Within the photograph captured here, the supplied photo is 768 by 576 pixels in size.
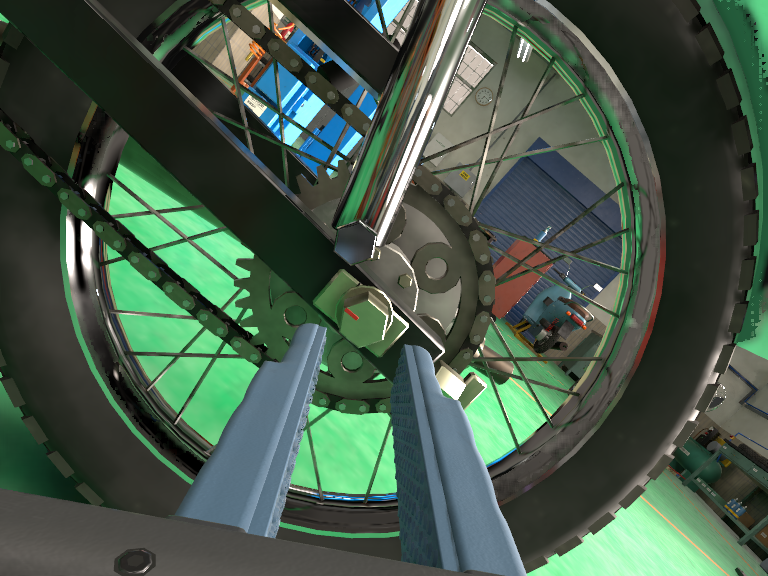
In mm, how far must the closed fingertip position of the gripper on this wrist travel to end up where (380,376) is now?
1101

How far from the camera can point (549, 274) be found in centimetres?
873.5

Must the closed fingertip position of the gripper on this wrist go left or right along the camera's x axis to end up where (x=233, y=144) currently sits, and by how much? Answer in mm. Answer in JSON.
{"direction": "left", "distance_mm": 69}

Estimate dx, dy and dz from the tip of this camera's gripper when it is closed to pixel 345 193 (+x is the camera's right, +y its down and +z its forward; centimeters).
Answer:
(-0.9, -7.7, 5.0)

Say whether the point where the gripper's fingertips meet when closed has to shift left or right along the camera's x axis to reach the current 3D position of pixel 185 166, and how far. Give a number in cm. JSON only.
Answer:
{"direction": "left", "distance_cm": 9.5}

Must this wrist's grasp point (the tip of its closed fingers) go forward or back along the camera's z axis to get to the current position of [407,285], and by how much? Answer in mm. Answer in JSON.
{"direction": "forward", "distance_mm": 118}

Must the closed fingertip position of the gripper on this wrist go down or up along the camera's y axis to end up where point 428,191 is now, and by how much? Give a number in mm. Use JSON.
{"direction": "up", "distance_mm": 88}

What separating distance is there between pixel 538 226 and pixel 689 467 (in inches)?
168.20

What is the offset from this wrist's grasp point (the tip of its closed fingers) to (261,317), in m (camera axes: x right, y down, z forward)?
(-0.069, -0.011, 0.126)

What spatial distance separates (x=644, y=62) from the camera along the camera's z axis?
1.120 feet

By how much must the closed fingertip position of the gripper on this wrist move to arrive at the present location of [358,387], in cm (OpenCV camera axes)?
(-0.7, 3.7, 13.8)

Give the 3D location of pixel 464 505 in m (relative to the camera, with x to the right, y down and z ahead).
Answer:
(0.017, 0.046, 0.108)

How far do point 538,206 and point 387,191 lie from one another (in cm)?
894.3

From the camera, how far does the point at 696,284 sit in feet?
1.227

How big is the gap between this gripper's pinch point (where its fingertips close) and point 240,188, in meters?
0.125

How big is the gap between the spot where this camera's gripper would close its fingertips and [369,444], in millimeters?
762

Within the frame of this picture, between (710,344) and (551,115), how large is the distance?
9083 millimetres

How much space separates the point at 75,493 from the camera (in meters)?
0.434

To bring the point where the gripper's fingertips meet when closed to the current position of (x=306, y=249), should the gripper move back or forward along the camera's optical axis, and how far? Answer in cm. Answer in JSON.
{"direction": "forward", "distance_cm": 7.3}

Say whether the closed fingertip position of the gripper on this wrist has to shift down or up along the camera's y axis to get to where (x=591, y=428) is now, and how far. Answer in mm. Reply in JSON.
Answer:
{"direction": "down", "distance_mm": 83}
